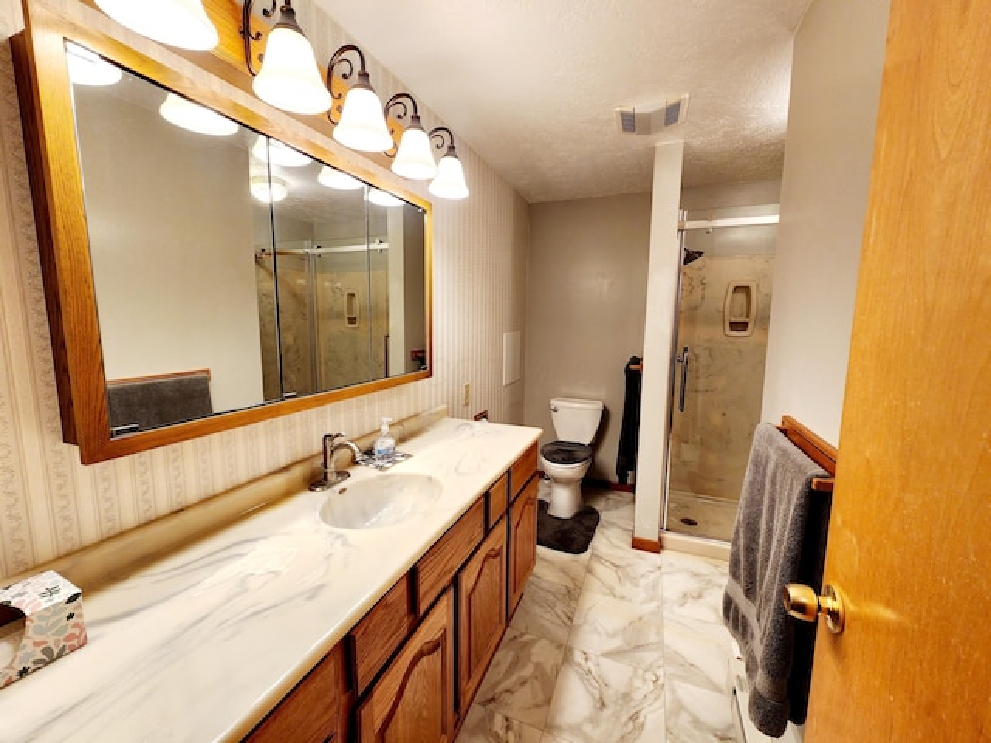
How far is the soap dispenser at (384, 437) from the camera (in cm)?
147.4
